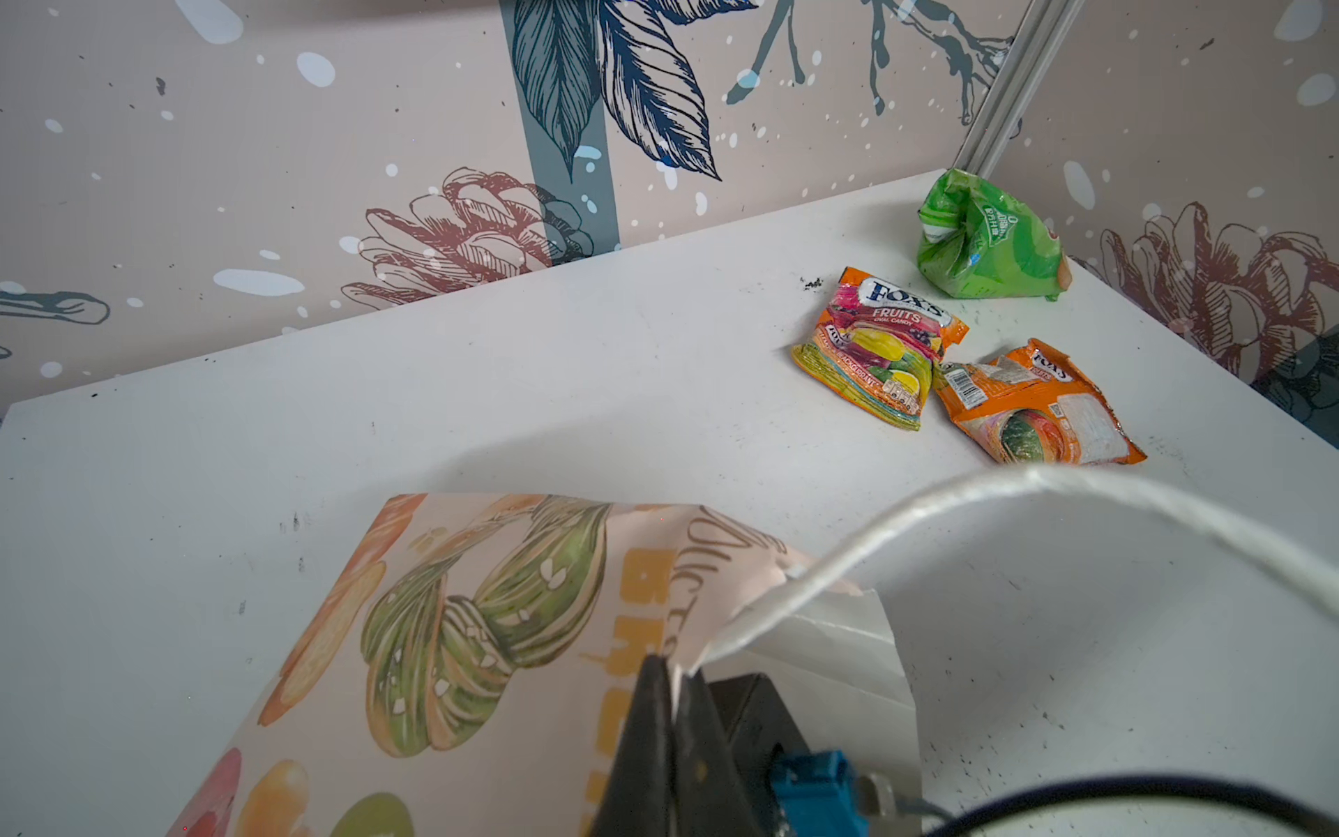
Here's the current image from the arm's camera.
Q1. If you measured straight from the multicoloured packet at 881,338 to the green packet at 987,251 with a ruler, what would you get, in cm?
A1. Straight line: 14.7 cm.

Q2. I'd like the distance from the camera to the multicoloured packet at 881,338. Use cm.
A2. That's 44.8 cm.

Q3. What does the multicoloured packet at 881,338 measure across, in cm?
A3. roughly 11.4 cm

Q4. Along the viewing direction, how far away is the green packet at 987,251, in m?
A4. It's 0.471 m away.

